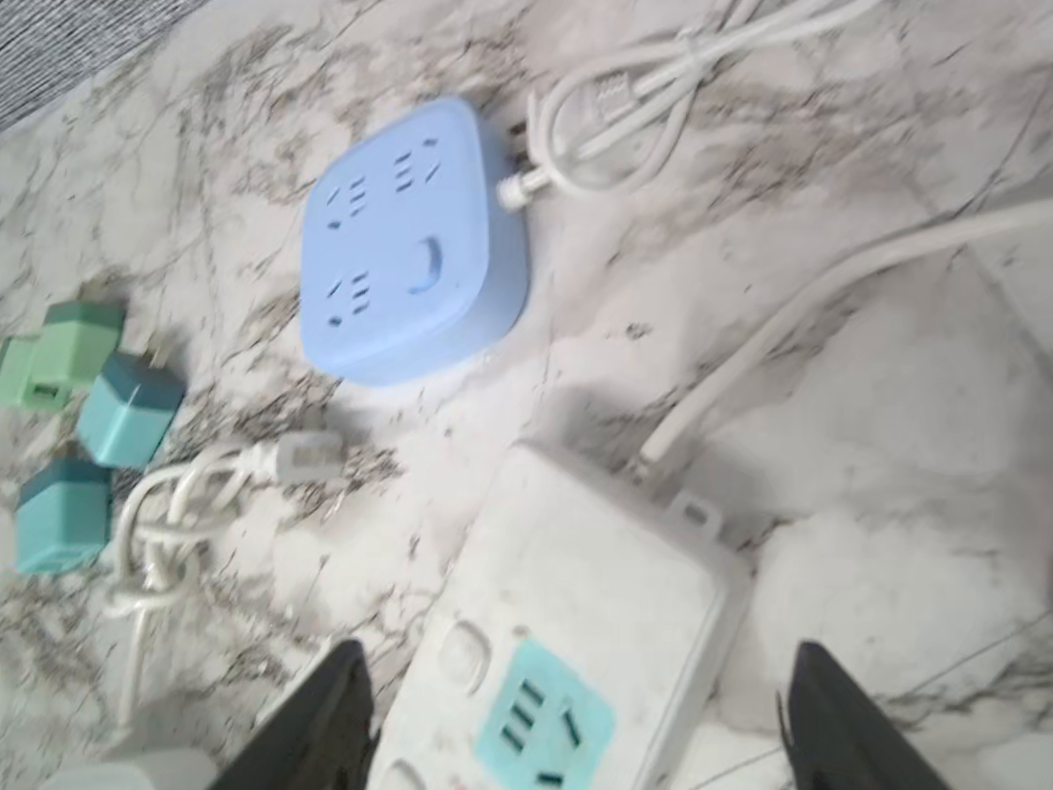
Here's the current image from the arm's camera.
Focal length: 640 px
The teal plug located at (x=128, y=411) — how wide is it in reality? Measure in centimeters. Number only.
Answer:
4.7
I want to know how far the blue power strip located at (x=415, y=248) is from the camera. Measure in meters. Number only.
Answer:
0.243
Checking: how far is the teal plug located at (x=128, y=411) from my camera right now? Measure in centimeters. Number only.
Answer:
33.0
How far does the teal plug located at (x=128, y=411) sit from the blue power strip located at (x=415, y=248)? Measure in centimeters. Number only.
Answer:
20.4
